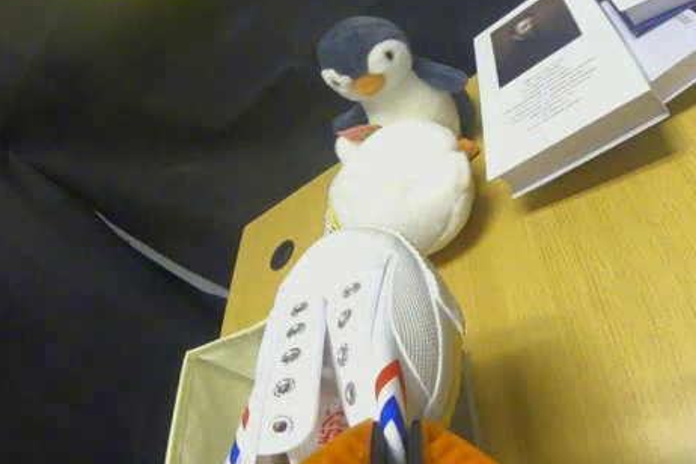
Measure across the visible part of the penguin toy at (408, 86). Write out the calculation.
Actual span: about 14.7 cm
Edge pixels: (331, 88), (465, 85)
Span in the image = sqrt((465 - 331)^2 + (88 - 85)^2) = 134 px
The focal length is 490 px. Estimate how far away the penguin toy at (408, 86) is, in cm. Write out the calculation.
Distance from the camera = focal length * actual span / span in the image = 490 * 14.7 / 134 = 53.8 cm
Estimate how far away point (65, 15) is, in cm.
60.9
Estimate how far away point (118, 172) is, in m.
0.870
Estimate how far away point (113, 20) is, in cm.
63.0
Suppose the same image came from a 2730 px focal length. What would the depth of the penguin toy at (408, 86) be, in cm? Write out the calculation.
Distance from the camera = focal length * actual span / span in the image = 2730 * 14.7 / 134 = 299.5 cm
